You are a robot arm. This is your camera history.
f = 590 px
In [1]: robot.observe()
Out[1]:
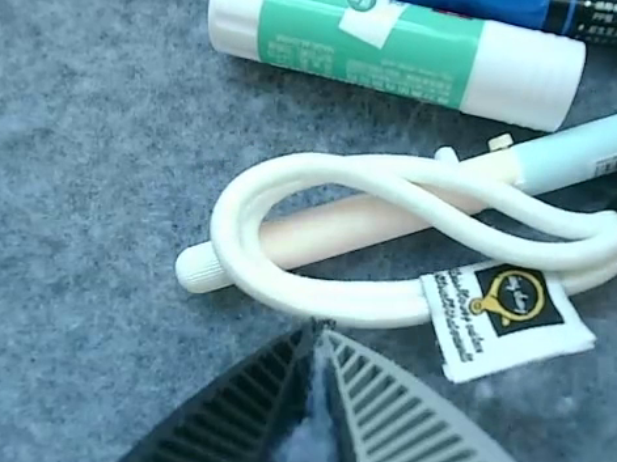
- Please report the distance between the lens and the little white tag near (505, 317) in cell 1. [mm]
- Around 118 mm.
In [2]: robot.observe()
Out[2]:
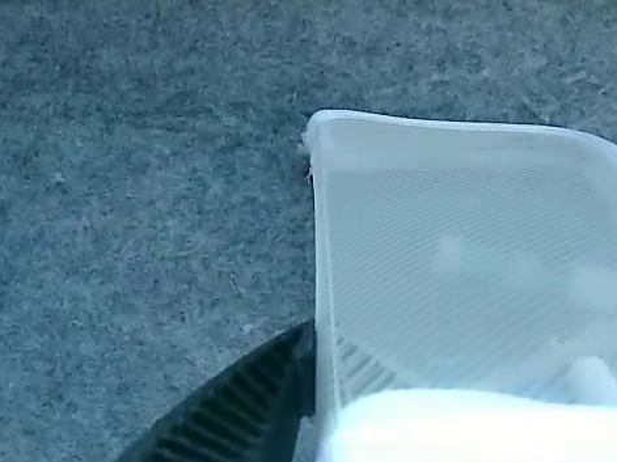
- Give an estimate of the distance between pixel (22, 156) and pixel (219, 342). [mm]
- Somewhere around 127 mm.
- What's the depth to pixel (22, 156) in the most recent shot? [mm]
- It's about 287 mm away.
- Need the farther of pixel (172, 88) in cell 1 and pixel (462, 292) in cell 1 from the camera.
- I think pixel (172, 88) in cell 1.
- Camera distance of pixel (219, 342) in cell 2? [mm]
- Looks like 278 mm.
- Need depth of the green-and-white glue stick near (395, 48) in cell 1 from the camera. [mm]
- 127 mm or so.
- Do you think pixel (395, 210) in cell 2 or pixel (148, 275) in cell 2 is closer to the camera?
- pixel (395, 210) in cell 2
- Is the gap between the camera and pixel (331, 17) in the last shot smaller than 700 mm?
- yes
